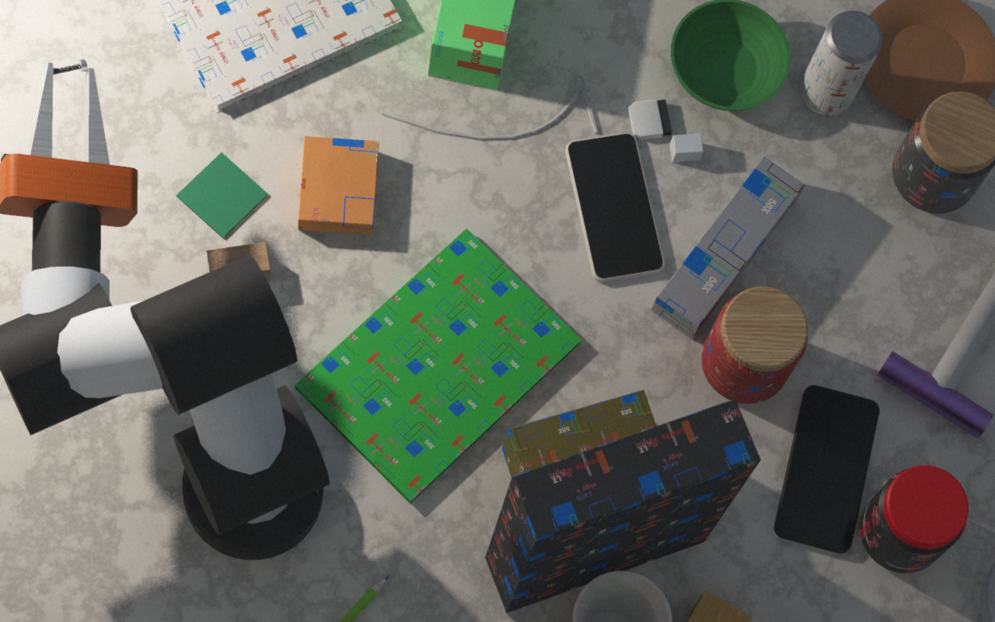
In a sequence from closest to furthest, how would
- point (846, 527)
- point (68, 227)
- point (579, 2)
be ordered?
point (68, 227)
point (846, 527)
point (579, 2)

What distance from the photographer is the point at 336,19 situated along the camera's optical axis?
239.1cm

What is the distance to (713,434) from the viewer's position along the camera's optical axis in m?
2.003

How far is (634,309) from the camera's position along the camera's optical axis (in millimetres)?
2341

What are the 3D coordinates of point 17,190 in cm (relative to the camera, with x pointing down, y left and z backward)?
(-10.2, 40.7, -211.3)

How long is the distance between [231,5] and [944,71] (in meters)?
0.697

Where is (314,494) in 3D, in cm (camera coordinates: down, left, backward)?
(16.3, 16.3, -222.5)

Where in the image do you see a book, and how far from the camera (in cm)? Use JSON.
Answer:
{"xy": [438, 365], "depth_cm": 229.7}

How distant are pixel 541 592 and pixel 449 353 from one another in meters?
0.246

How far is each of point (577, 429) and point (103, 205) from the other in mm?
462

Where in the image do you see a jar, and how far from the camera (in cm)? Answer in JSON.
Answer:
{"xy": [946, 153], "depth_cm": 229.0}

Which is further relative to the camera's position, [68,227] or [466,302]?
[466,302]

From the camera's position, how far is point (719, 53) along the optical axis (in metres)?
2.427

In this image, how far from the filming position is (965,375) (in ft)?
7.697

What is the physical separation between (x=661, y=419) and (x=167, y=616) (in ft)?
1.595

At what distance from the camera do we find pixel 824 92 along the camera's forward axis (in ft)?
7.769

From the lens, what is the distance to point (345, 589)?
2235mm

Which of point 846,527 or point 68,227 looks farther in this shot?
point 846,527

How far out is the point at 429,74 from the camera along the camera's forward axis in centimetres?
239.5
